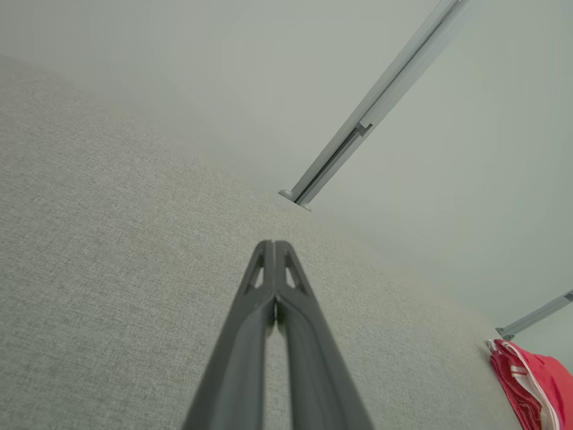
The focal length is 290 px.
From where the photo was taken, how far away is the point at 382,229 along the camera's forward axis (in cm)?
88.7

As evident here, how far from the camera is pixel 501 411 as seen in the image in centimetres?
38.9

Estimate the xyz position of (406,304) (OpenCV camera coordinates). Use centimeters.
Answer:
(18.3, 13.6, 43.7)

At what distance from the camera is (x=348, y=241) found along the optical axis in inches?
19.38

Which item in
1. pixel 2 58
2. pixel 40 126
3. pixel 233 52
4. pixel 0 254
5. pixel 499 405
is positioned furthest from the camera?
pixel 233 52

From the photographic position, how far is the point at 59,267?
0.186 meters

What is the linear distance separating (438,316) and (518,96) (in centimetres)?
56.8

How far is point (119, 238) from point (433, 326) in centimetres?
44.2

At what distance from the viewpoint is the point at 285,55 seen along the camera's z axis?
646 mm

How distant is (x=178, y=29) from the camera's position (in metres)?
0.615

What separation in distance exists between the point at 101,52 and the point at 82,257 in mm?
639

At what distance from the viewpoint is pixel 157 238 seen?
250mm

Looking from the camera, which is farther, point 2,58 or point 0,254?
point 2,58

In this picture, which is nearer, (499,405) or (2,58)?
(2,58)

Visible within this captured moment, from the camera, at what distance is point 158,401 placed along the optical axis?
0.166m

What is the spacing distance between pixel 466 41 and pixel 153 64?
68.2cm

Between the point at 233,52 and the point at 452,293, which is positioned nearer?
the point at 233,52

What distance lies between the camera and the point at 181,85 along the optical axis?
0.675 meters

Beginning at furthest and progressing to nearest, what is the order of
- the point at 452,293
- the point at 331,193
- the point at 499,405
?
the point at 452,293 > the point at 331,193 > the point at 499,405

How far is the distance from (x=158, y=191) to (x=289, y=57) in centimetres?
49.5

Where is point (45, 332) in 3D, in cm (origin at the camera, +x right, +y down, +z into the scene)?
(-13.8, 6.7, 15.7)

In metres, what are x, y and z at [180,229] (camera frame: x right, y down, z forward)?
(-0.100, 0.013, 0.275)

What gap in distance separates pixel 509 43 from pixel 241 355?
2.761 feet
